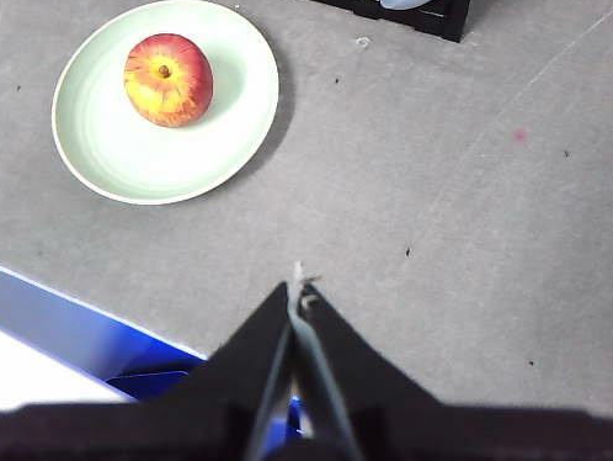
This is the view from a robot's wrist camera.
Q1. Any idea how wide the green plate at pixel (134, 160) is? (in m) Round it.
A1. about 0.19 m

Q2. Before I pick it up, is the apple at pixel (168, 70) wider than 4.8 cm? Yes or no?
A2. yes

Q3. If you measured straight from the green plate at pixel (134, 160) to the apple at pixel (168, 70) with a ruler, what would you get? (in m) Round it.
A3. about 0.09 m

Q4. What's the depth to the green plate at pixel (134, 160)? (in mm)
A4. about 476 mm

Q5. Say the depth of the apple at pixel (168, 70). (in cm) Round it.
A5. about 44 cm

